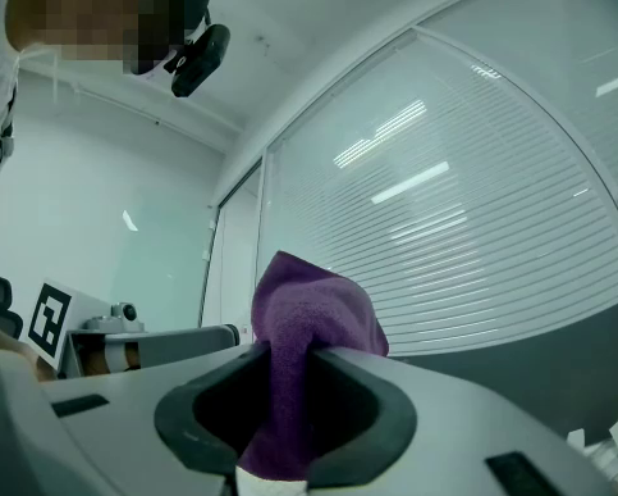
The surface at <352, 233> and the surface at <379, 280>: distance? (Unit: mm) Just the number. 186
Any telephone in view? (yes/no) no
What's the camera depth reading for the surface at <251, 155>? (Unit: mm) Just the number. 1492
